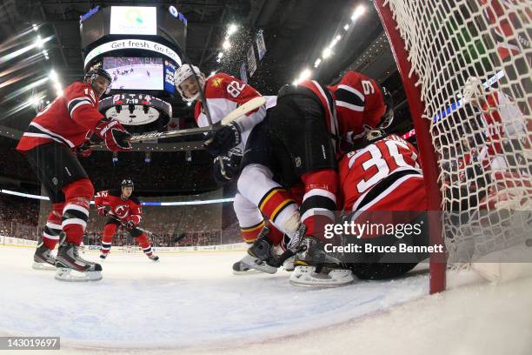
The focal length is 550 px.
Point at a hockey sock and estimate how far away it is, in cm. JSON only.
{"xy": [319, 200], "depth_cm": 274.3}
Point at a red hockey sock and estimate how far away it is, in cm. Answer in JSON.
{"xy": [76, 209], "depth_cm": 388.6}
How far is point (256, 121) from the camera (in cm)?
361.2
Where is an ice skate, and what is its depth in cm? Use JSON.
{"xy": [318, 267], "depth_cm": 267.4}
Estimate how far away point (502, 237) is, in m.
2.01
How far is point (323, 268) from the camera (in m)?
2.68
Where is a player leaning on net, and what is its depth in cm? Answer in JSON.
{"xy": [315, 155], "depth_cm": 284.7}
